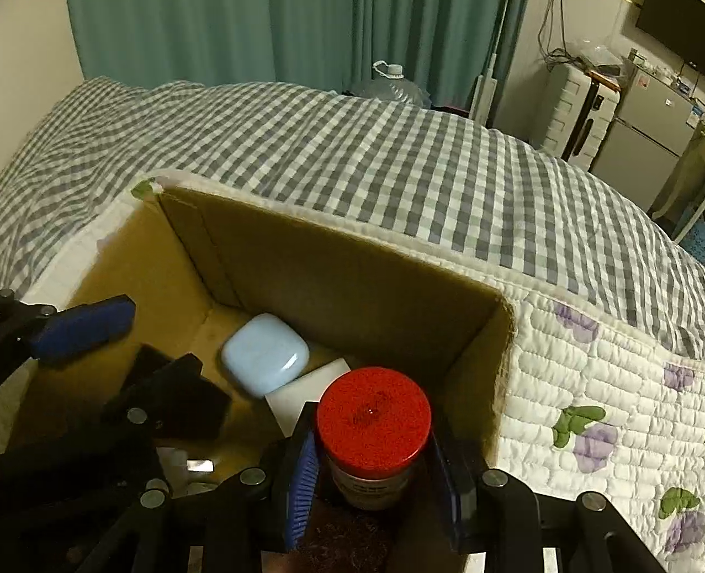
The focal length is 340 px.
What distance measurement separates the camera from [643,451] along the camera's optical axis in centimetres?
18.0

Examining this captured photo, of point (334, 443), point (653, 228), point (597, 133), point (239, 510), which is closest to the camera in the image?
point (239, 510)

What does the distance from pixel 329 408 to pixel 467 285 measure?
68mm

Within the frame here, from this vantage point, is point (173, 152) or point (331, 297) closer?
point (331, 297)

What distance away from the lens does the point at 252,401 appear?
7.92 inches

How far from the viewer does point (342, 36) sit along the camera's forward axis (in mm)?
1560

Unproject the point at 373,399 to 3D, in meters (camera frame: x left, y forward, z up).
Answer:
(-0.007, 0.105, -0.036)

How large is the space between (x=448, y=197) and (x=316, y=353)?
0.522ft

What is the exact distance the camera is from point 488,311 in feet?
0.423

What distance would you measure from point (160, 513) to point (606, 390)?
0.269 m

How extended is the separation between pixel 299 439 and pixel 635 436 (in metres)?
0.273

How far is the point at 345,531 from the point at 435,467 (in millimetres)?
91

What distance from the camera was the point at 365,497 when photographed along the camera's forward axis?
0.114 m

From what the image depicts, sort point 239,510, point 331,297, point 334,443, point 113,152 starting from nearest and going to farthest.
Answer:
point 239,510 → point 334,443 → point 331,297 → point 113,152

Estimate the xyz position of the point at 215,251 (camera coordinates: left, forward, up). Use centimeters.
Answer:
(7.9, 18.6, 2.2)

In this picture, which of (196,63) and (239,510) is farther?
(196,63)

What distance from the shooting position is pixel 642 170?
1.136 meters

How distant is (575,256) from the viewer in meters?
0.235

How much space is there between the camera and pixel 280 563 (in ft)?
0.409

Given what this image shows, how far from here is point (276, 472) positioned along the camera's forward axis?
0.080 metres

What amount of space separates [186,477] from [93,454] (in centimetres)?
10.4

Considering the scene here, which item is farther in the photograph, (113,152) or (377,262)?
(113,152)

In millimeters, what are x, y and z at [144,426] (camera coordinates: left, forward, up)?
(69, 89, -43)
